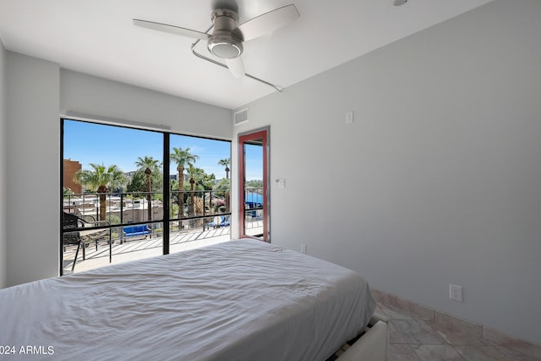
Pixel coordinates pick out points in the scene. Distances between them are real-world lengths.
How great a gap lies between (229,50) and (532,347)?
310cm

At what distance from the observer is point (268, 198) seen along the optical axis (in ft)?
11.8

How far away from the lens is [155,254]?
12.6 feet

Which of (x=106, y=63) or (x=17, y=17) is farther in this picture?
(x=106, y=63)

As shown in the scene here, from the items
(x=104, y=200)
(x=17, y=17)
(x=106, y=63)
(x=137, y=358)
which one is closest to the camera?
(x=137, y=358)

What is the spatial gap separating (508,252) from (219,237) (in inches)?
167

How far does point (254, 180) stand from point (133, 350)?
322 centimetres

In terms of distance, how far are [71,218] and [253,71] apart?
3047 mm

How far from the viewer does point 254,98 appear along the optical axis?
375cm

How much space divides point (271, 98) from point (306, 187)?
156 centimetres

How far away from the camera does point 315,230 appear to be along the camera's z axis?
2929mm

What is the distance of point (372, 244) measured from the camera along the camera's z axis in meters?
2.39

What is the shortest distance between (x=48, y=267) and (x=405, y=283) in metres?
3.79

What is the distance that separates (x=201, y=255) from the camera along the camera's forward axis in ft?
5.98

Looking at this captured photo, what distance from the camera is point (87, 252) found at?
3.48 m

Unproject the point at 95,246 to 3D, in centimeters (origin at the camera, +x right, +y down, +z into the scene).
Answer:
(-277, 104, 355)

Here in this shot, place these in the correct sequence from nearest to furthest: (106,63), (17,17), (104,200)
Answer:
1. (17,17)
2. (106,63)
3. (104,200)

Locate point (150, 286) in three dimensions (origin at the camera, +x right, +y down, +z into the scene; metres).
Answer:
(-0.71, 0.62, 1.32)

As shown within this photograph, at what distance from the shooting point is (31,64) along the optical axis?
8.02 feet

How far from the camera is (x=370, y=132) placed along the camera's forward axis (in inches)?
94.8

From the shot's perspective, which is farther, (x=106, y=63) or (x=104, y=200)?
(x=104, y=200)

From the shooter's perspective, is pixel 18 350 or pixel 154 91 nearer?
pixel 18 350

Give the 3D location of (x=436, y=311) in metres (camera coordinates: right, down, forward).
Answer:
(1.45, 1.14, 1.95)
